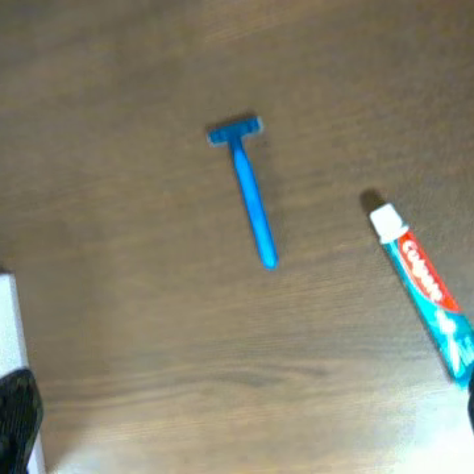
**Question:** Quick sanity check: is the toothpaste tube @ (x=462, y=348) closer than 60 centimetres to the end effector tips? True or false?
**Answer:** true

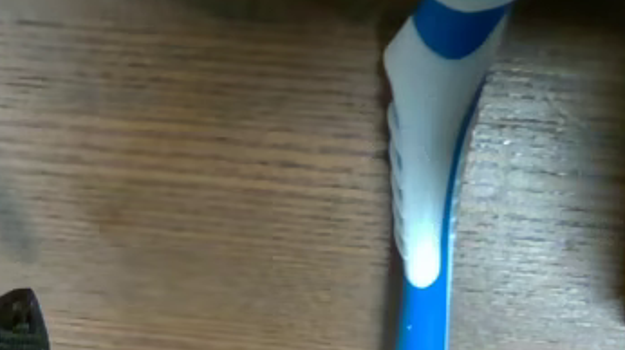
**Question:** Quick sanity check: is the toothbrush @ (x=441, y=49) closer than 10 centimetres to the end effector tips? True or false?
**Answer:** true

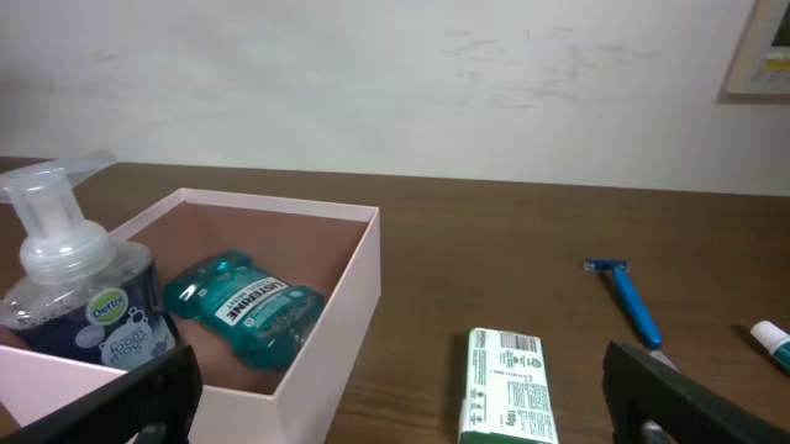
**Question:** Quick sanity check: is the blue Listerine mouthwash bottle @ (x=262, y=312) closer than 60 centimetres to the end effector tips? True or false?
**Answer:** true

